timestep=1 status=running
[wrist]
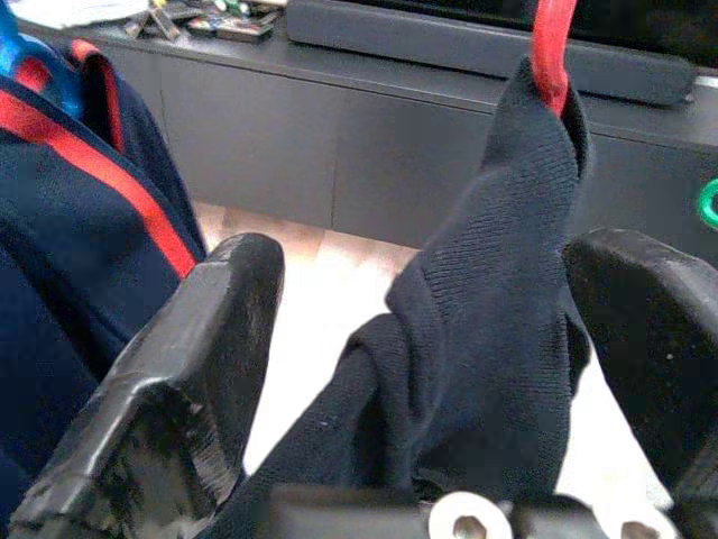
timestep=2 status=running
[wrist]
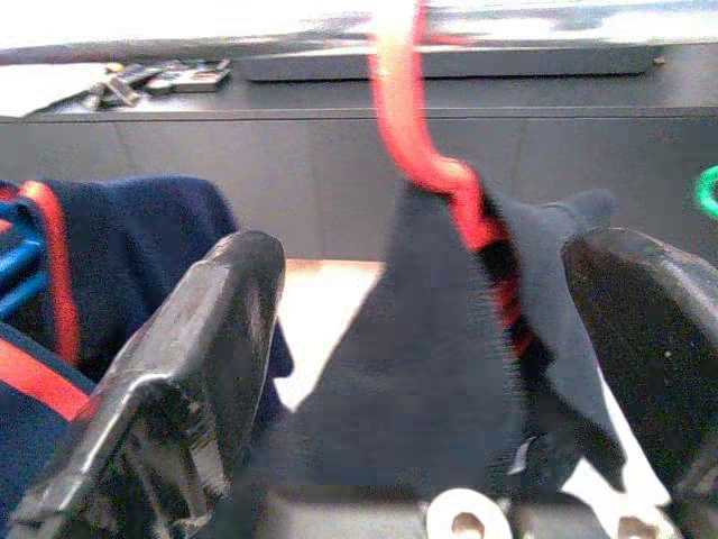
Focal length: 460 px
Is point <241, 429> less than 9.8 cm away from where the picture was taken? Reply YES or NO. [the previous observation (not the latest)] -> YES
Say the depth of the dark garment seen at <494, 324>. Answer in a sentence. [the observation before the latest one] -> The dark garment seen at <494, 324> lies at roughly 11.0 cm from the camera.
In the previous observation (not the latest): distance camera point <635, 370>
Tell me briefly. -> The distance from the camera to point <635, 370> is 7.6 cm.
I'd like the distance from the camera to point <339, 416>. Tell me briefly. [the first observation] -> The range from the camera to point <339, 416> is 9.5 cm.
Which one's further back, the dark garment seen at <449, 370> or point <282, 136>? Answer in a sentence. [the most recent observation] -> Of the dark garment seen at <449, 370> and point <282, 136>, the one with the larger depth is point <282, 136>.
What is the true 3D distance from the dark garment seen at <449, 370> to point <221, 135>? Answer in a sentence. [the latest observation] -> The distance from the dark garment seen at <449, 370> to point <221, 135> is 82.5 cm.
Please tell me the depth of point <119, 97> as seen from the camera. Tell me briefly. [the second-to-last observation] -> The camera is separated from point <119, 97> by 21.8 cm.
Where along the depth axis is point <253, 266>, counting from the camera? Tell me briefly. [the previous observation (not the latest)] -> The picture puts point <253, 266> at a depth of 7.9 cm.
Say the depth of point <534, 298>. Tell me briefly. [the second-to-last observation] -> The depth at point <534, 298> is 11.1 cm.
